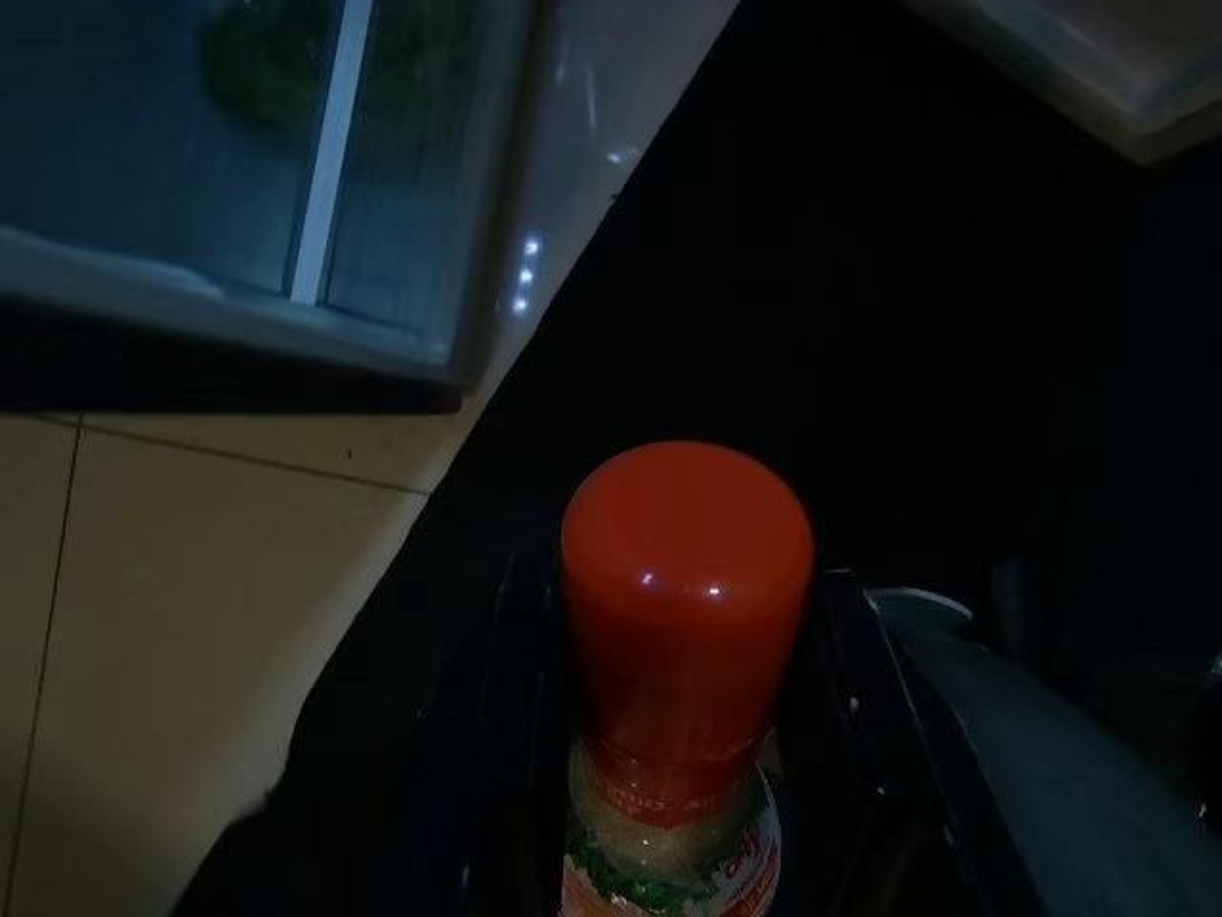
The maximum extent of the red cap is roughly 1.8 inches.
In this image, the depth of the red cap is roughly 2.9 inches.
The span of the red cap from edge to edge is 0.9 inches.
